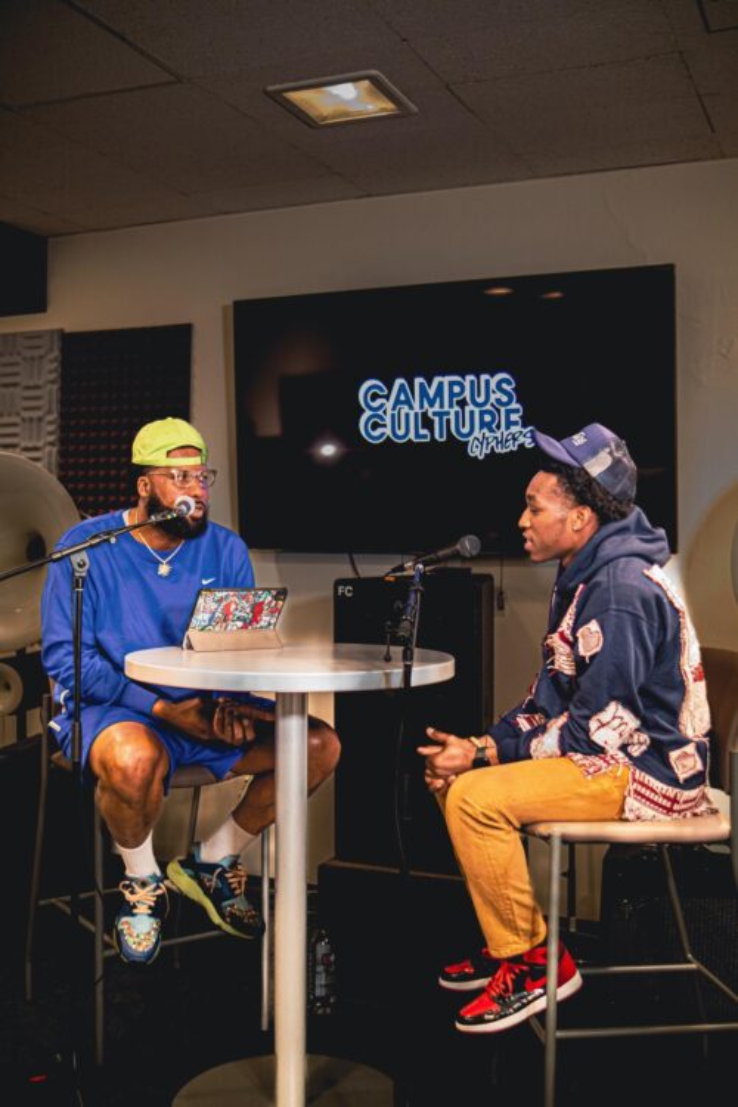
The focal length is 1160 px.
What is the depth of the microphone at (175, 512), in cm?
275.6
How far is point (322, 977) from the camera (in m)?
3.172
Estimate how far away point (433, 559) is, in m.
2.515
